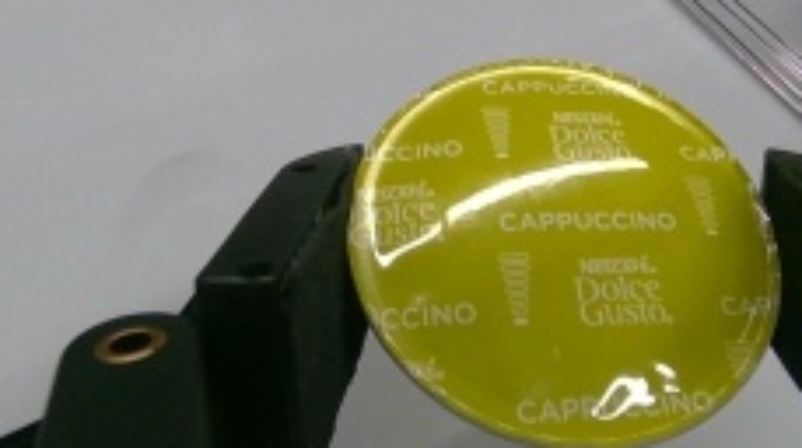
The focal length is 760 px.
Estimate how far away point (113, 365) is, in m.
0.06
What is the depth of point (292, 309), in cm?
7.1
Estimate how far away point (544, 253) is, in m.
0.09
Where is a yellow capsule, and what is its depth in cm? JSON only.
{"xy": [562, 250], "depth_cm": 9.1}
